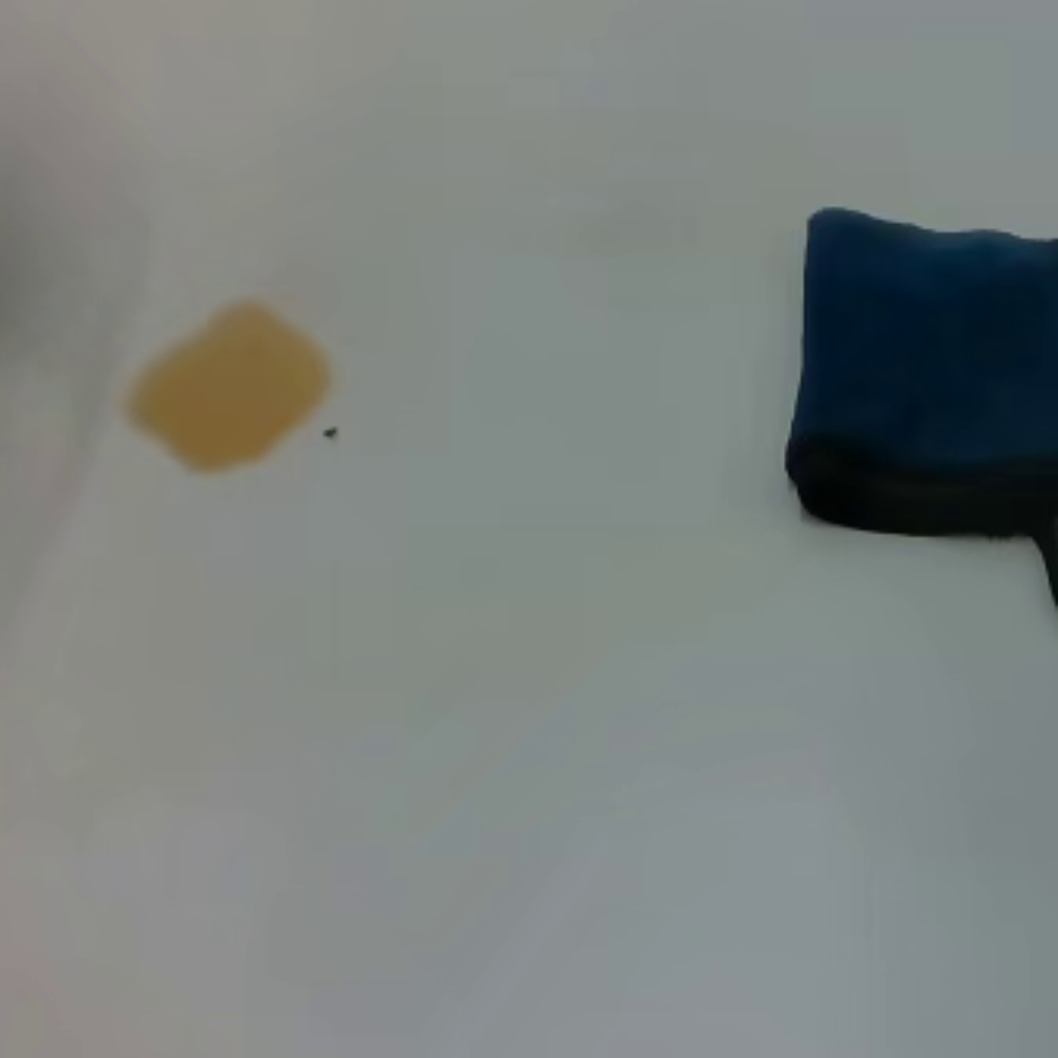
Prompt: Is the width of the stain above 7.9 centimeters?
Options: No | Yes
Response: No

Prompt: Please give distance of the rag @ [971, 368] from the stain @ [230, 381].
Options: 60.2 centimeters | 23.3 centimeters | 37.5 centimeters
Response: 23.3 centimeters

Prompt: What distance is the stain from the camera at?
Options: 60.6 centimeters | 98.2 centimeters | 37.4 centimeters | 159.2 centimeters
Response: 60.6 centimeters

